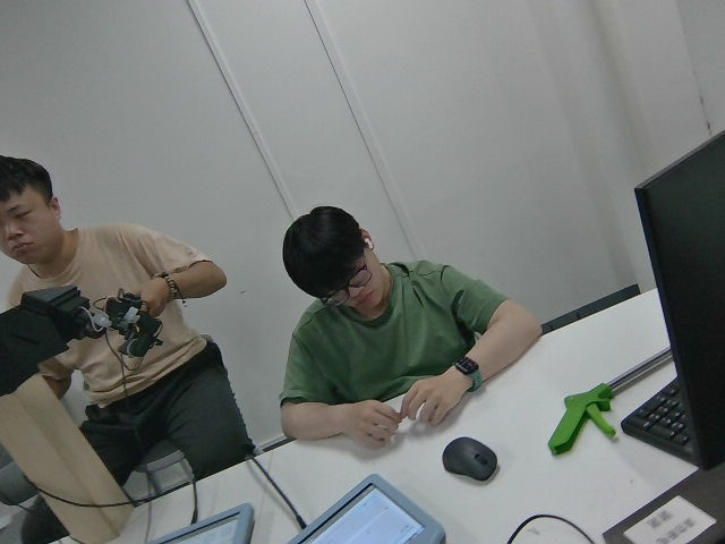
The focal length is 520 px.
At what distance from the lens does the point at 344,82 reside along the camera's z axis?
2.159 metres

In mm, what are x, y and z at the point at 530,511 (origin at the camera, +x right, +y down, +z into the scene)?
(238, 344, 746)

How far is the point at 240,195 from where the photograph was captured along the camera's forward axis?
2253 mm

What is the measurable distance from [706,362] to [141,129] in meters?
2.188

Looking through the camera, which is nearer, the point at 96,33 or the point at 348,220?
the point at 348,220

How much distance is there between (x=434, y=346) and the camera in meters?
1.248

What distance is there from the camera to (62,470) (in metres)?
1.110

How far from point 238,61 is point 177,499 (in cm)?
166.1

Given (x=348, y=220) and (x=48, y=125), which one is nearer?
(x=348, y=220)

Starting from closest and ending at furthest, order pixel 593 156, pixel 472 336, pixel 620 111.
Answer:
pixel 472 336
pixel 620 111
pixel 593 156

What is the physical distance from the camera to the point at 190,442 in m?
1.357

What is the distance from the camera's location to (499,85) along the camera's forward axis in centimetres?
220.4

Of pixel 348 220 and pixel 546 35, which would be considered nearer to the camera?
pixel 348 220

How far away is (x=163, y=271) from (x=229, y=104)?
2.955ft

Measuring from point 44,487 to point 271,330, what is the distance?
1331mm

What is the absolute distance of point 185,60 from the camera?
6.938 ft

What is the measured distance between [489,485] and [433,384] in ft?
0.813

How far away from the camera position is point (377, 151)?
2.235 meters

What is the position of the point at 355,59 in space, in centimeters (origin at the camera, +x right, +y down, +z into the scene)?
(-3.6, -86.3, 214.5)

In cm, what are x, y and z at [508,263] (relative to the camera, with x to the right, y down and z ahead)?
(66.0, -3.1, 239.8)

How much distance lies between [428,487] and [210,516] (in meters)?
0.486

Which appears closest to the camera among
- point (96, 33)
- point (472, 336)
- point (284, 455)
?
point (284, 455)

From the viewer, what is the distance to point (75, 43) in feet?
6.804
